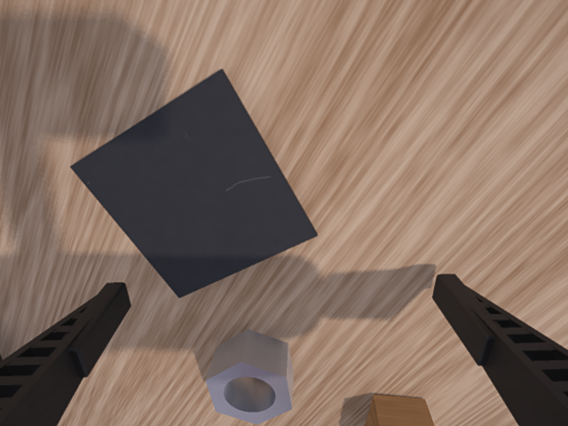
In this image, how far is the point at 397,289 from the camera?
0.125 metres

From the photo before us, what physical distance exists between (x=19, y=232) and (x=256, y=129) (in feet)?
0.332

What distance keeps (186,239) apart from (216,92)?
0.053 metres

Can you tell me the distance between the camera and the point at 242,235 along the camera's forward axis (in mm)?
116

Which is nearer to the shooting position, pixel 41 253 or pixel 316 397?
pixel 41 253

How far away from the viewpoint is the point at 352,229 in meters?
0.115

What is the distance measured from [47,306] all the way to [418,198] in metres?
0.156

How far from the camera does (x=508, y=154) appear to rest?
10.1 cm

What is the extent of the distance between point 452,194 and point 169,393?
6.07 inches

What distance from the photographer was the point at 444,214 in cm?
11.1

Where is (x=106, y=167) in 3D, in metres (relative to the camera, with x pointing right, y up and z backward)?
(-0.059, 0.015, -0.108)

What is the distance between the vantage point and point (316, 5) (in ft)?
0.288

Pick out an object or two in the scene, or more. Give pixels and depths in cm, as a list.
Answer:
- nut (251,391): 14.2 cm
- tile (197,188): 11.0 cm

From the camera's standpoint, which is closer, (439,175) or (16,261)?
(439,175)

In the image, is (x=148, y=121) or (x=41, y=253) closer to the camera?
(x=148, y=121)

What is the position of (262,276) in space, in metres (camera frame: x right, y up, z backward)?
(-0.008, -0.025, -0.126)

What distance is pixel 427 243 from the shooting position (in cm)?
11.6

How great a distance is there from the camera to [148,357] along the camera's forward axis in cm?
14.8
